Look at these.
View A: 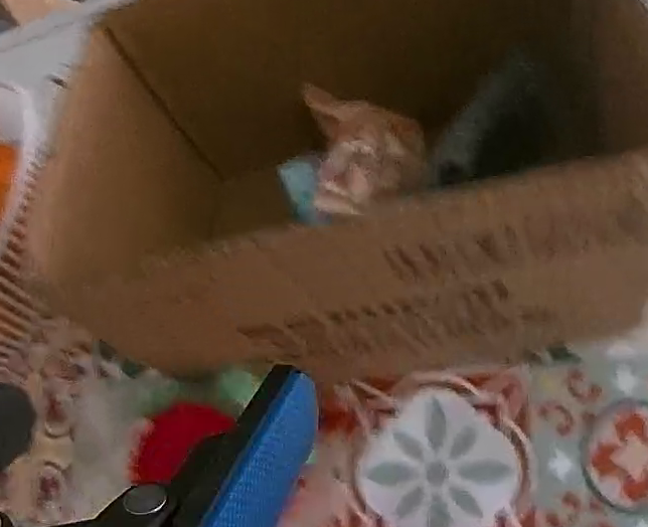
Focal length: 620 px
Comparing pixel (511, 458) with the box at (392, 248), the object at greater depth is pixel (511, 458).
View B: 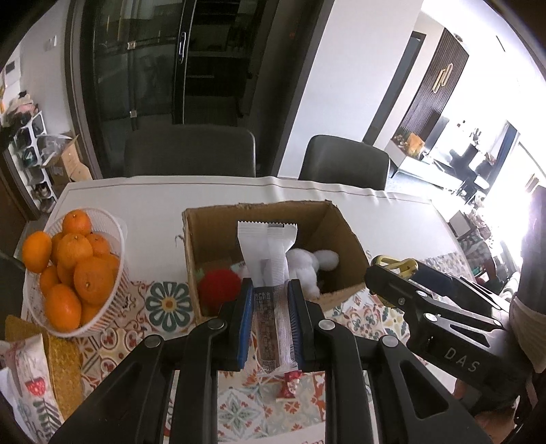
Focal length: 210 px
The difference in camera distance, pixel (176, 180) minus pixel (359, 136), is -910 mm.
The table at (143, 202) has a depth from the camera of 438 mm.
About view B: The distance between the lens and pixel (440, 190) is 2645 mm.
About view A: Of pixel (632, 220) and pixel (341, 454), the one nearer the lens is pixel (632, 220).
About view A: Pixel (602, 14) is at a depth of 214 mm.
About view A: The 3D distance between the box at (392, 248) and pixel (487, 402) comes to 139 mm.
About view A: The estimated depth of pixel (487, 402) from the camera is 286 mm.
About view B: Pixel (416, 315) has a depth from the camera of 87 mm.
